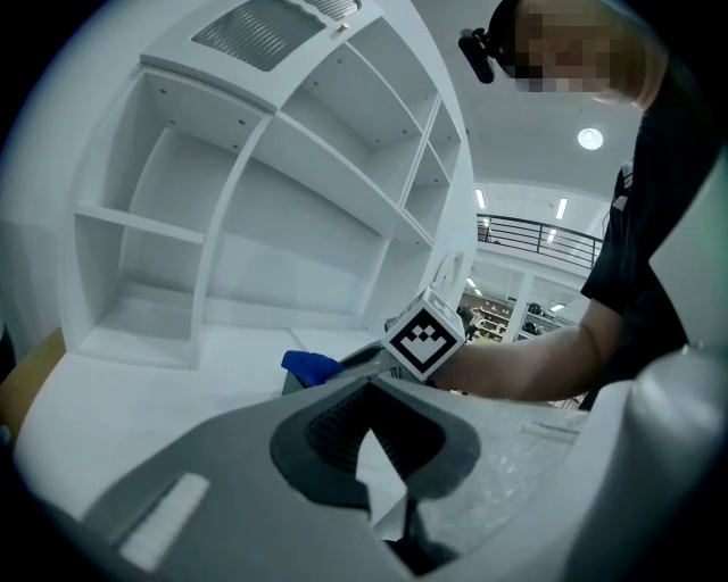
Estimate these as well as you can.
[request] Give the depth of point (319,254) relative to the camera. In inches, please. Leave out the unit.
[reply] 25.2
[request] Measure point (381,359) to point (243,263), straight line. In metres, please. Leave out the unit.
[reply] 0.515
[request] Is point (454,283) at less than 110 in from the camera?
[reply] Yes
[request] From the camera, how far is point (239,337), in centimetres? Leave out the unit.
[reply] 42.4
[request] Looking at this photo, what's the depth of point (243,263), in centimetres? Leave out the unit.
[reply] 47.0
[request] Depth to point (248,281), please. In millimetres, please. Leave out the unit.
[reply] 494
